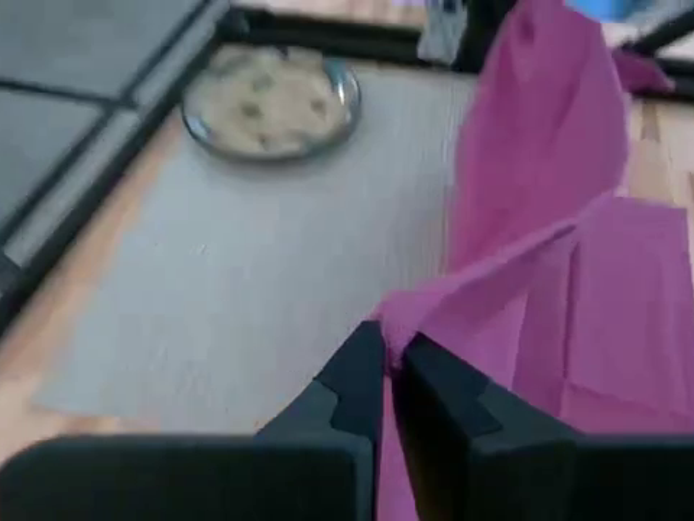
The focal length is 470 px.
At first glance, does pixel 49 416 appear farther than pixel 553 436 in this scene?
Yes

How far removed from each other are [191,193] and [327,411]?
48.0 centimetres

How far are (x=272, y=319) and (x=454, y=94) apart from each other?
377mm

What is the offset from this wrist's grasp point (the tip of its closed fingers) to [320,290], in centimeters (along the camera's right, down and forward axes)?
(-3.5, 0.7, 32.1)

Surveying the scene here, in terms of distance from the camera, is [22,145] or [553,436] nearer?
[553,436]

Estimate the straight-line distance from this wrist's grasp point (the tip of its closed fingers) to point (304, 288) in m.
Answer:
0.33

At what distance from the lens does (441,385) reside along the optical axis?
0.238 feet

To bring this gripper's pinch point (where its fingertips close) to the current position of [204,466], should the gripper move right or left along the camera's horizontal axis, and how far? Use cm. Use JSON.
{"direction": "left", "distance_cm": 2.1}

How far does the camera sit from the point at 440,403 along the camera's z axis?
68 mm

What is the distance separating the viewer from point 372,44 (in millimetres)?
643

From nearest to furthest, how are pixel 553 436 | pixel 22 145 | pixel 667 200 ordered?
1. pixel 553 436
2. pixel 667 200
3. pixel 22 145

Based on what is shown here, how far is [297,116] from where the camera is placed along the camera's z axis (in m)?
0.57

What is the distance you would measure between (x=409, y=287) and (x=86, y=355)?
0.29 m

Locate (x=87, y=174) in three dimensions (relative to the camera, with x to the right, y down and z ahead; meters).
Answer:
(-0.283, -0.094, 0.510)

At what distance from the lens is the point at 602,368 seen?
321 millimetres

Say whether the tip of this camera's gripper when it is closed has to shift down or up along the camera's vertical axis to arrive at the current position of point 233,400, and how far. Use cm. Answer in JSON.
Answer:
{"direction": "down", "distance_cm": 9.1}

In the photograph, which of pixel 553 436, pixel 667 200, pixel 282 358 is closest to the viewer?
pixel 553 436

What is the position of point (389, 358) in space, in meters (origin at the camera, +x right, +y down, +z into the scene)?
(0.008, 0.019, 0.090)

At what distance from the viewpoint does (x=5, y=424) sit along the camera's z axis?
1.197 feet

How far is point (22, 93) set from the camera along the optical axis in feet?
6.71

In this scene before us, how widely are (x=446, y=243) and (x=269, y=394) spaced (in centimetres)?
21.7

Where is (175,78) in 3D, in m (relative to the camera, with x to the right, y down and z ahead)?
(-0.222, -0.235, 0.607)

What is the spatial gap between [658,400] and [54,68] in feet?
8.55

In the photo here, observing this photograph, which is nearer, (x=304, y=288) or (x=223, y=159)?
(x=304, y=288)

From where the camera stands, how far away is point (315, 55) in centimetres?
63.9

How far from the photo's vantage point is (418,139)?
545 millimetres

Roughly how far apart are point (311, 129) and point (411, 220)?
0.566 ft
